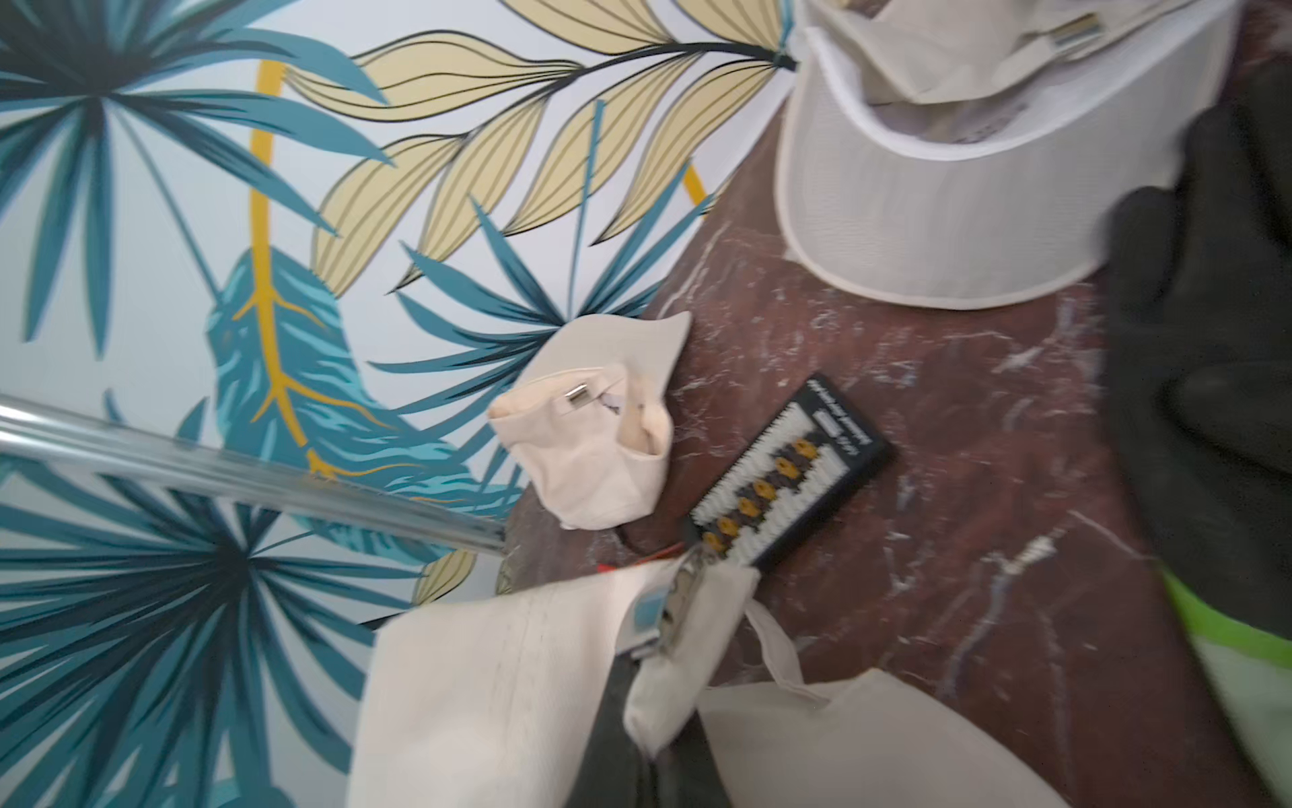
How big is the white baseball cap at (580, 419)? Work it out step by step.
Physical size ~ 21.3 cm
Edge pixels: (564, 526), (596, 314)
Apparent size = sqrt((596 - 564)**2 + (526 - 314)**2) = 214 px
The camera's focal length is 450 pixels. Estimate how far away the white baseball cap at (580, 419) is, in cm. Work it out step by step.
Depth = focal length * physical size / apparent size = 450 * 21.3 / 214 = 44.8 cm
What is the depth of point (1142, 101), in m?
0.204
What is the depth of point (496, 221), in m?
0.466
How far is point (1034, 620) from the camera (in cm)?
18.3
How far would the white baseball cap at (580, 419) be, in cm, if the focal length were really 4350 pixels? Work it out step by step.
Depth = focal length * physical size / apparent size = 4350 * 21.3 / 214 = 433.0 cm
